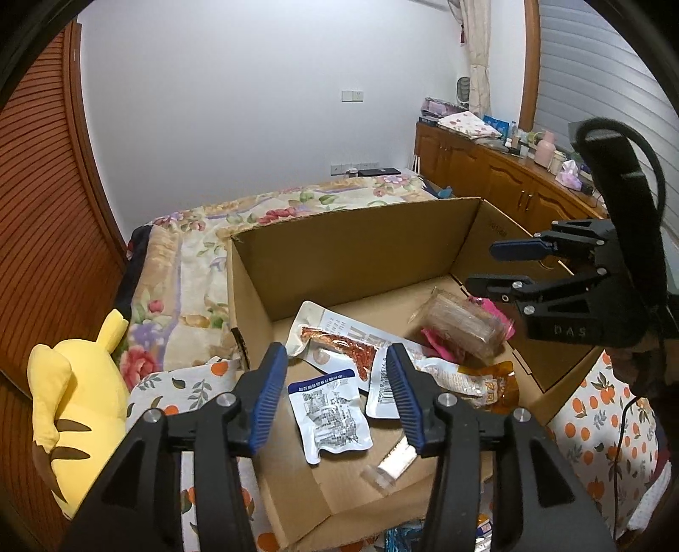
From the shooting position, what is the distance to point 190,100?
1191mm

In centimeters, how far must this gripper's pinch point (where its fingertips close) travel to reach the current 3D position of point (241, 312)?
7.7

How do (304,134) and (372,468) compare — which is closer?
(372,468)

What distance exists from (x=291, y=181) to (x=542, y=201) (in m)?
1.724

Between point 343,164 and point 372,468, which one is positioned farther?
point 343,164

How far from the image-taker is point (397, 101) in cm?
166.4

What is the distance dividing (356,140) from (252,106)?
83.9 cm

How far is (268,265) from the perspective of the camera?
249mm

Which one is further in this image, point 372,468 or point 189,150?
point 189,150

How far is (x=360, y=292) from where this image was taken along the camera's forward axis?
1.049 ft

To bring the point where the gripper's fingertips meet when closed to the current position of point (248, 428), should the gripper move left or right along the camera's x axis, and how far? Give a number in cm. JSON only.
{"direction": "left", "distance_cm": 2.7}

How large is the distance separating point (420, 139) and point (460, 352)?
2.128 m

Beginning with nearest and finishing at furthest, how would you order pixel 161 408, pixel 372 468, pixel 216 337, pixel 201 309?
pixel 372 468 < pixel 161 408 < pixel 216 337 < pixel 201 309

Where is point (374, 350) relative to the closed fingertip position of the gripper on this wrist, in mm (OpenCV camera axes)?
(36, 33, 120)

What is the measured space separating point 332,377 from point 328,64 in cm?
193.5

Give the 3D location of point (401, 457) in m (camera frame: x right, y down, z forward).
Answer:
(0.053, 0.146, 0.177)

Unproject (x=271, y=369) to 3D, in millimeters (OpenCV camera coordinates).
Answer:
(-26, 35, 96)

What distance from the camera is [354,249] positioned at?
0.274 meters

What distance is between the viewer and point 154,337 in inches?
19.49

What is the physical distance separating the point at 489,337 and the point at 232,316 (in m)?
0.224

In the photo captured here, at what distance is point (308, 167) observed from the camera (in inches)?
73.39

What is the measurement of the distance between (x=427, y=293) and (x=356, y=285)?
10.3cm

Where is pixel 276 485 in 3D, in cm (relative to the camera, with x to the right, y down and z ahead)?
(-2.8, 9.4, 9.1)

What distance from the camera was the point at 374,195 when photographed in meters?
1.172

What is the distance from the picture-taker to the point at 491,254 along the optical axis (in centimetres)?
20.1

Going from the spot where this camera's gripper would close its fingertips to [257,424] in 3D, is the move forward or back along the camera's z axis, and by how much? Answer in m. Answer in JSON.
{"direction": "back", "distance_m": 0.059}

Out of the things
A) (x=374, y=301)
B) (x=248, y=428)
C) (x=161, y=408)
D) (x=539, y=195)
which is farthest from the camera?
(x=539, y=195)
